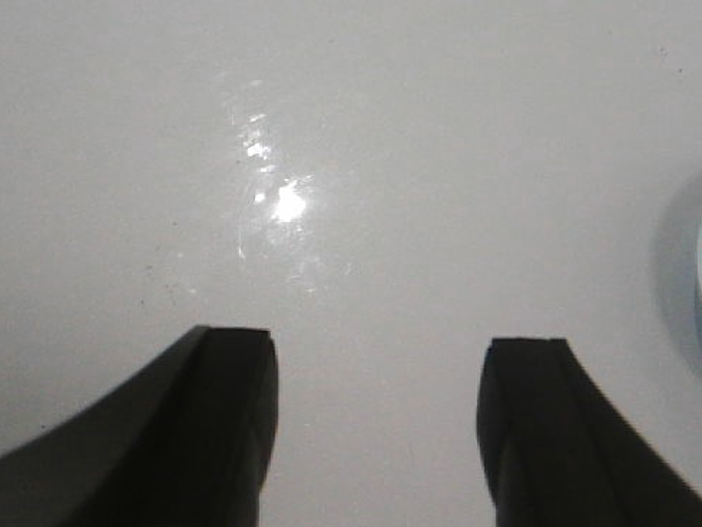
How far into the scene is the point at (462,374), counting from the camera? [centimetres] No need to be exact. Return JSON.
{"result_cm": 37}

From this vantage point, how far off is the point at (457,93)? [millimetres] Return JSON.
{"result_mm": 448}

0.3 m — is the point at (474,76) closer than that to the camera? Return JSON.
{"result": false}

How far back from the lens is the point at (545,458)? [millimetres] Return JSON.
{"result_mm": 86}

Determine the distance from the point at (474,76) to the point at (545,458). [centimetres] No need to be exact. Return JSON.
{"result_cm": 40}

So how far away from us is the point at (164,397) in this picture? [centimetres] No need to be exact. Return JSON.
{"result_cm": 9}

